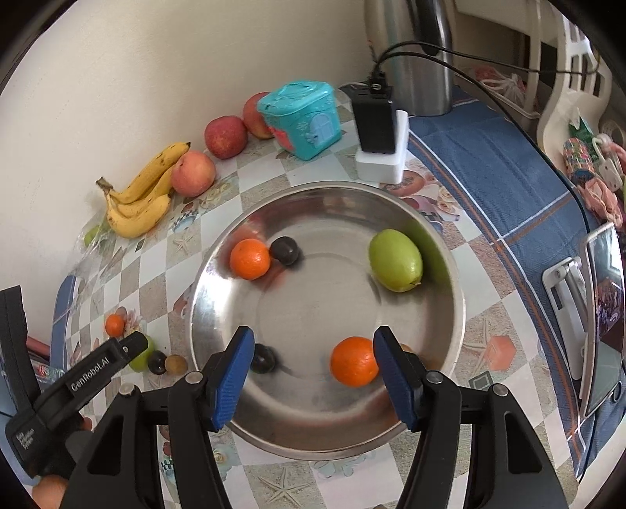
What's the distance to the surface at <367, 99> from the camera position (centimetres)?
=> Around 17.0 centimetres.
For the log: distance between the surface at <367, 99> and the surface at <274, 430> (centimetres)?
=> Around 28.9 centimetres.
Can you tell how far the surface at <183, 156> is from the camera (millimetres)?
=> Around 298 millimetres.
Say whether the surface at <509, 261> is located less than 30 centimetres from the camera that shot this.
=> Yep.
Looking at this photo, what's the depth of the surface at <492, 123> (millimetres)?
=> Around 236 millimetres.
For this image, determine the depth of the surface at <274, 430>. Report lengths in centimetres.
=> Around 15.7 centimetres.
